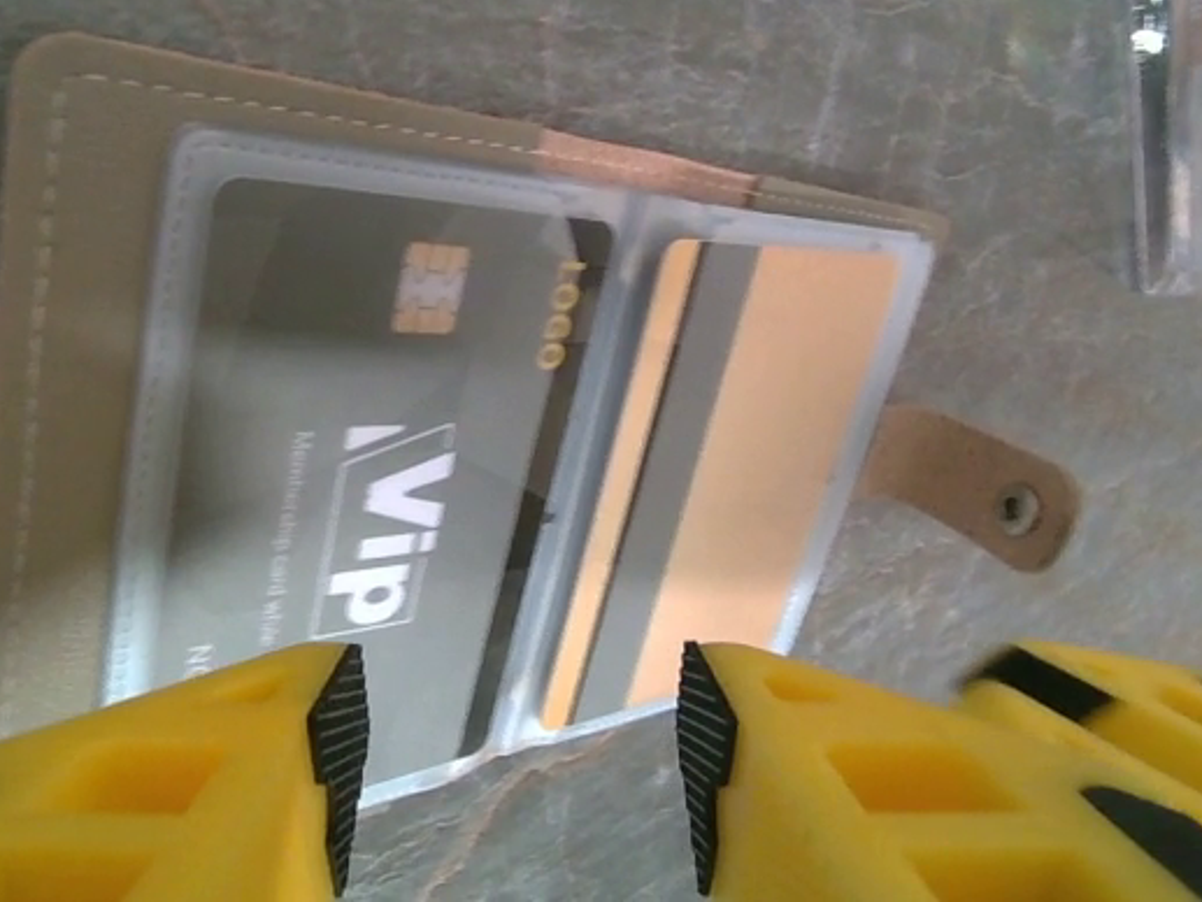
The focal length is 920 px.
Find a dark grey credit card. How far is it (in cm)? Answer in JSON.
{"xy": [389, 342], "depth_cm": 11.3}
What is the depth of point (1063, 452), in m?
0.26
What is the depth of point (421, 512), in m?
0.12
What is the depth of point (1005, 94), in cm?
17.9
